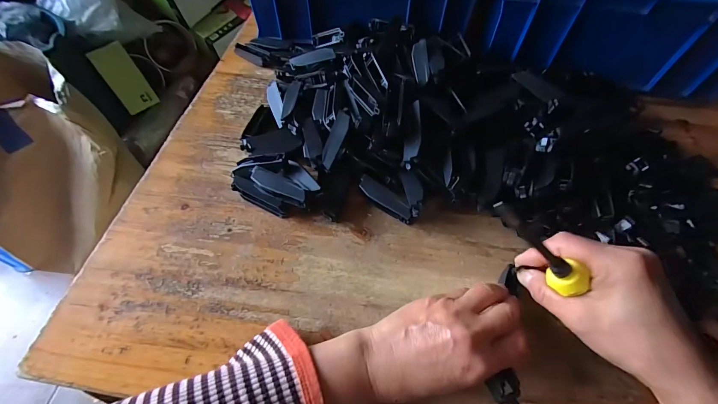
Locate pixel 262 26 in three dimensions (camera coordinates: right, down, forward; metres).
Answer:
(-0.150, -0.275, 0.505)

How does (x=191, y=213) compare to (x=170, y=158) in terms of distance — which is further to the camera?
(x=170, y=158)

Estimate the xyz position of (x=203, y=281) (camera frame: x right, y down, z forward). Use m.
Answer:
(-0.147, 0.075, 0.304)

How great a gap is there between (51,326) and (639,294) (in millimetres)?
449

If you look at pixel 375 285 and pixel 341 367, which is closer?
pixel 341 367

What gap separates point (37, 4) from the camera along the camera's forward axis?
93.2cm

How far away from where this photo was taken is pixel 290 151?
0.374m

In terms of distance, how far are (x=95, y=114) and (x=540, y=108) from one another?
3.053ft

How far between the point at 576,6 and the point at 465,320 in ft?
1.325

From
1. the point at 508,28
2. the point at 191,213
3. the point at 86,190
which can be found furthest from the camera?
the point at 86,190

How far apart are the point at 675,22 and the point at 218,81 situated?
595 mm

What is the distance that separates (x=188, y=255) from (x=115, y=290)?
6.7 centimetres

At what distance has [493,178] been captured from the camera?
0.332 metres

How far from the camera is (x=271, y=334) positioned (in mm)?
251

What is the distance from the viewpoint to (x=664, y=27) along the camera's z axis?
396 mm

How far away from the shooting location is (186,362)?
26.5 cm

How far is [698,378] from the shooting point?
0.183m

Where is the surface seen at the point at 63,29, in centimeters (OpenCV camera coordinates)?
(-85.5, -50.0, 93.3)

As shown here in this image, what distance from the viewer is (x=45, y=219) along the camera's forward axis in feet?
2.637

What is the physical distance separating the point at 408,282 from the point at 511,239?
0.119 m

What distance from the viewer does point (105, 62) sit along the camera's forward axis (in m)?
0.947

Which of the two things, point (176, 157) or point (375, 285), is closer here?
point (375, 285)

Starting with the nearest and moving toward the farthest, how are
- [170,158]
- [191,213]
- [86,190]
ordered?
[191,213]
[170,158]
[86,190]
